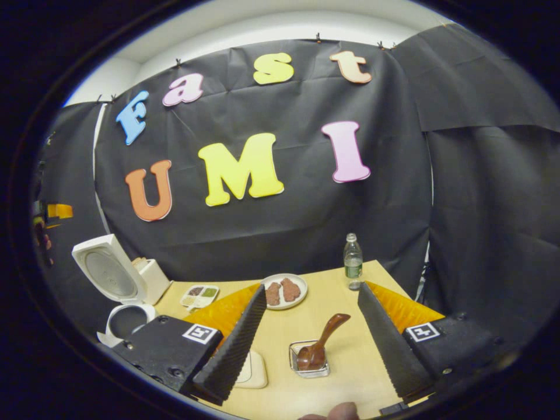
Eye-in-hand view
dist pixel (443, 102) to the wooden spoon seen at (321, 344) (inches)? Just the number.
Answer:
44.0
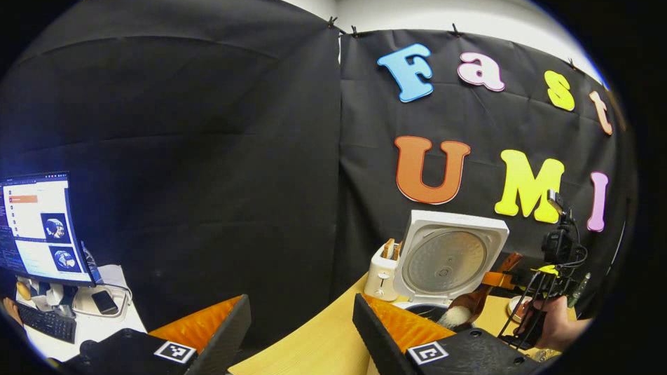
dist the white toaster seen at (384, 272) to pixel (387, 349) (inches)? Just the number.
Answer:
23.5
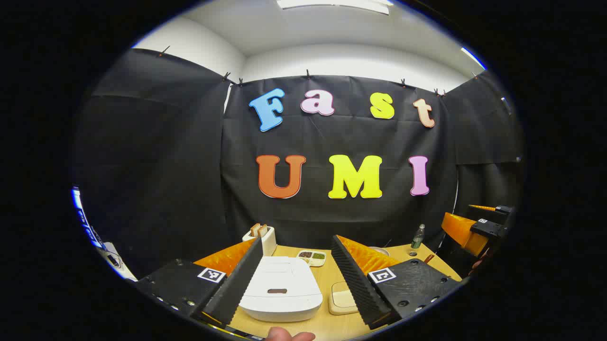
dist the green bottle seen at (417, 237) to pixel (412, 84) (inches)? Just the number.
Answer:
49.7
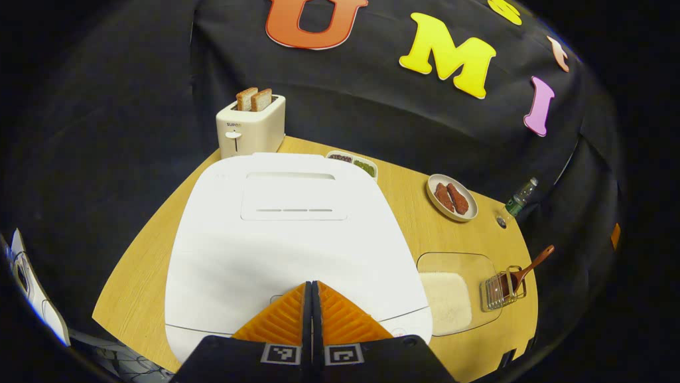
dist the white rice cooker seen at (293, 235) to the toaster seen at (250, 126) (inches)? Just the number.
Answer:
11.8
